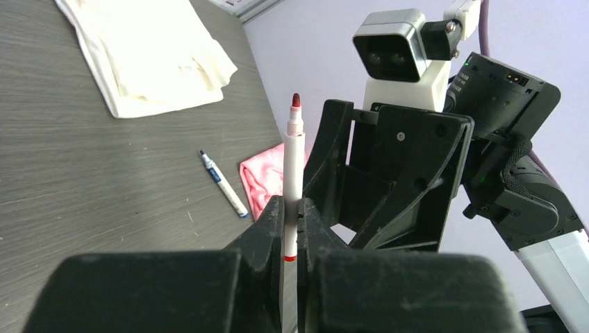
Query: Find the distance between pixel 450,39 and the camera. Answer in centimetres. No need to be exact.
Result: 16
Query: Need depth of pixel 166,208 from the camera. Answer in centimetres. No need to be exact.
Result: 40
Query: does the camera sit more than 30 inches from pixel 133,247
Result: no
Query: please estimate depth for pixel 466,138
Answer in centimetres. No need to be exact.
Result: 17
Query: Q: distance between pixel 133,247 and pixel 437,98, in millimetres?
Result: 341
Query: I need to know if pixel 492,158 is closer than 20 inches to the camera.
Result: yes
